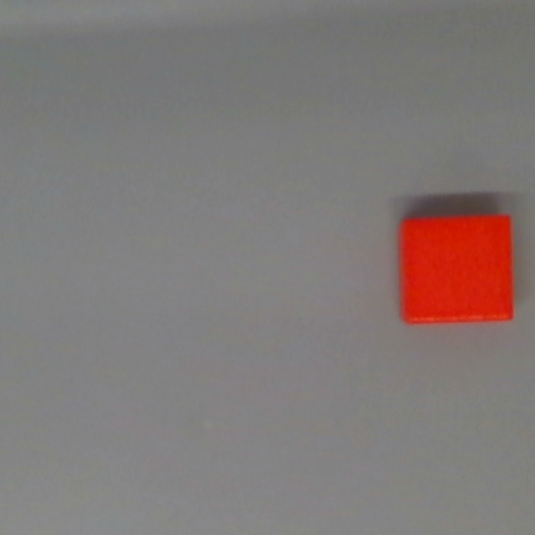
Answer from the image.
The red block at <457, 268> measures 47 mm across.
